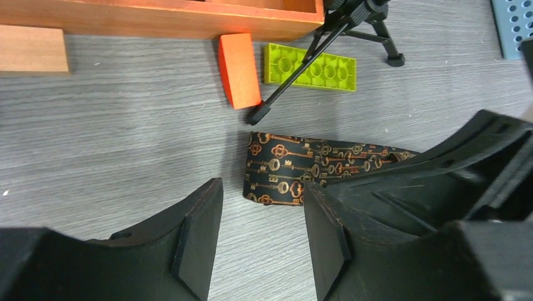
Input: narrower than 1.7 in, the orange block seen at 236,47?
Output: Yes.
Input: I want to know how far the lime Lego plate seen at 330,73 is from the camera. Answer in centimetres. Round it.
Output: 26 cm.
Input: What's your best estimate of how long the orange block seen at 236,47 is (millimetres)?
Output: 54 mm.
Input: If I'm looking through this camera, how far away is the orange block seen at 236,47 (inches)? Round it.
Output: 8 in.
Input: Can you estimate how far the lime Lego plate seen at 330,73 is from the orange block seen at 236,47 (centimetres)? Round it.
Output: 10 cm.
